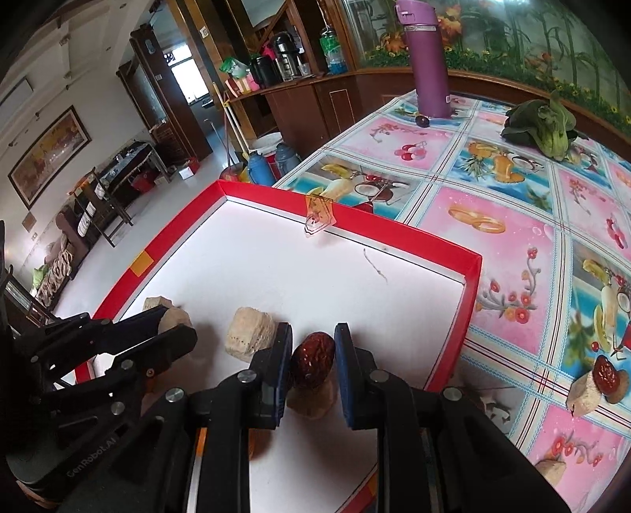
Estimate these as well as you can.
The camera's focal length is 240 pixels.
Comparing pixel x=433, y=197 and the ribbed beige chunk at pixel x=249, y=334, the smaller distance from the camera belongs to the ribbed beige chunk at pixel x=249, y=334.
The range from the camera to pixel x=257, y=185 is 0.215 m.
The depth of the dark red date at pixel x=314, y=361 is 0.108 m.
The picture puts pixel x=316, y=132 at a depth of 1.336 m.
